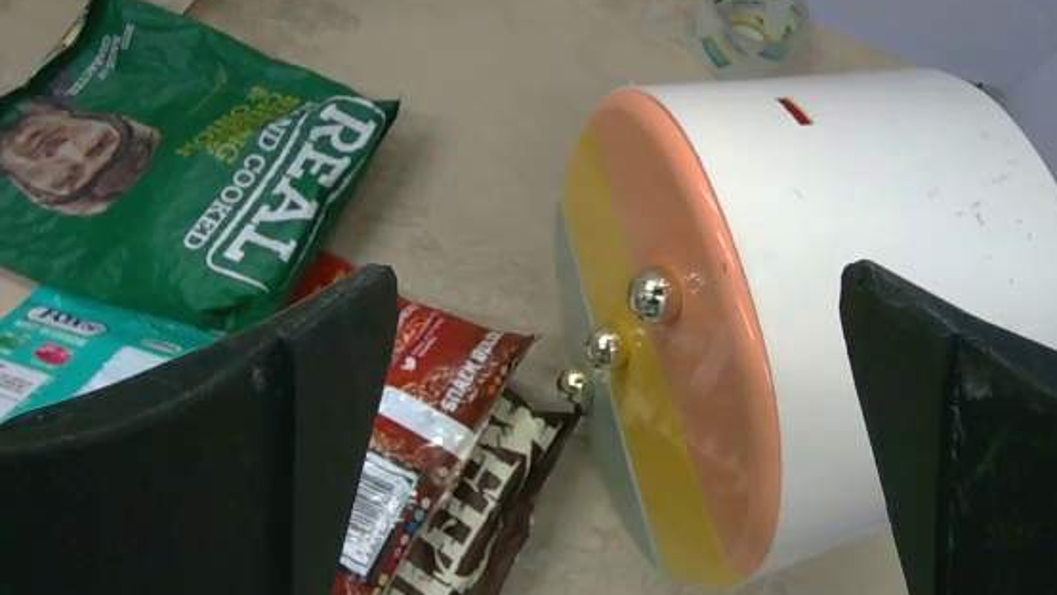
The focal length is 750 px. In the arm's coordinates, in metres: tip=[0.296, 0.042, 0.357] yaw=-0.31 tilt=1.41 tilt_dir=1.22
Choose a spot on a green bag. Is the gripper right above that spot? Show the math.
Green bag: pixel (180, 166)
Spot straight below the gripper: (499, 493)
Gap right in the picture: about -0.208 m
Gap up in the picture: about 0.179 m
Picture right, in the arm's axes = (cos(yaw), sin(yaw)) = (cos(-0.31), sin(-0.31)) = (0.952, -0.305)
Picture up, in the arm's axes = (-sin(yaw), cos(yaw)) = (0.305, 0.952)
Move = gap right * picture right + gap up * picture up = -0.208 * (0.952, -0.305) + 0.179 * (0.305, 0.952) = (-0.143, 0.234) m
Target = tip + move = (0.296, 0.042) + (-0.143, 0.234) = (0.153, 0.276) m
Distance to move = sqrt((-0.143)^2 + 0.234^2) = 0.274 m
Lined up (within 0.02 m)? 0.274 >= 0.02, so no
